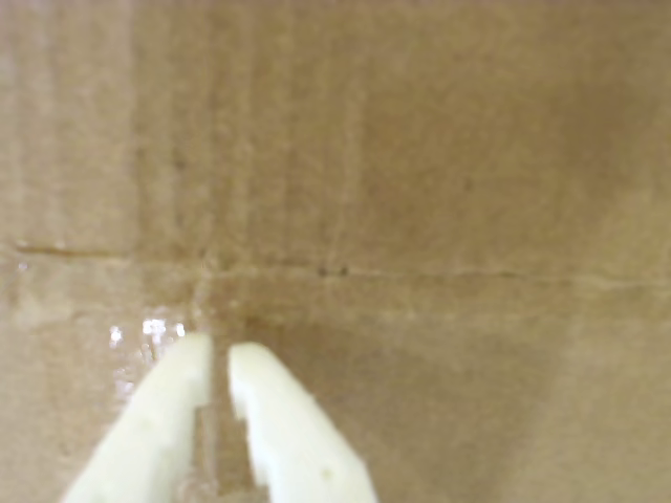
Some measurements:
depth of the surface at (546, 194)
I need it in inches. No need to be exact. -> 4 inches
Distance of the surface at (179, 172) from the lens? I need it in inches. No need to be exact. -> 4 inches
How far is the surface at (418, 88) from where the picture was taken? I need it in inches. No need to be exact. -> 4 inches
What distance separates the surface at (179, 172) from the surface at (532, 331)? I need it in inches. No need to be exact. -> 2 inches
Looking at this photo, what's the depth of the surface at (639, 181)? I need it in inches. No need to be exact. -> 4 inches
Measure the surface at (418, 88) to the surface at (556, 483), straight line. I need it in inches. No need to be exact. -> 2 inches
